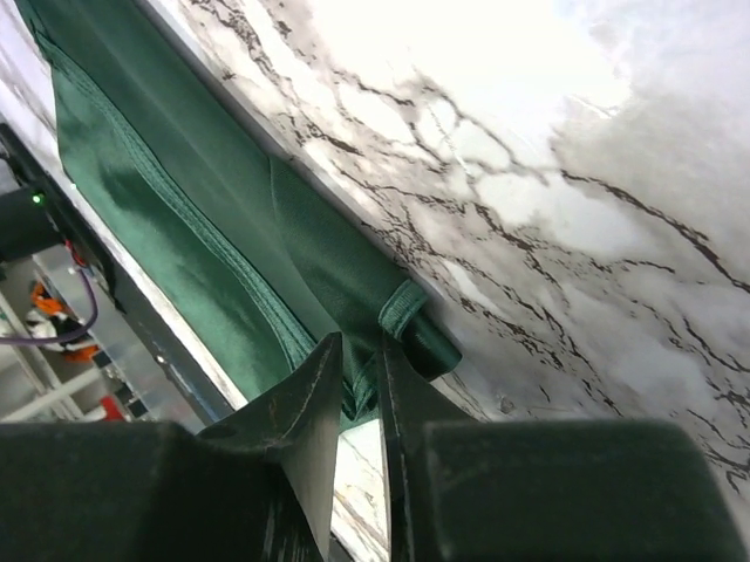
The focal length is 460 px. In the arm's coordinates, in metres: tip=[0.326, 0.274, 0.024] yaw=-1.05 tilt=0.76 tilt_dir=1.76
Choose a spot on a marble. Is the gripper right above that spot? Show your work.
Marble: at (543, 152)
Where the gripper would land: (359, 344)
Gap right in the image ≈ 0.044 m
Gap up in the image ≈ 0.073 m
Image right, in the arm's axes = (cos(yaw), sin(yaw)) = (cos(-1.05), sin(-1.05)) = (0.498, -0.867)
Image up, in the arm's axes = (-sin(yaw), cos(yaw)) = (0.867, 0.498)
Move = gap right * image right + gap up * image up = 0.044 * (0.498, -0.867) + 0.073 * (0.867, 0.498) = (0.085, -0.002) m
Goal = tip + move = (0.326, 0.274) + (0.085, -0.002) = (0.411, 0.272) m
Length of the move = sqrt(0.085^2 + (-0.002)^2) = 0.085 m
Lined up (within 0.02 m)? 0.085 >= 0.02, so no
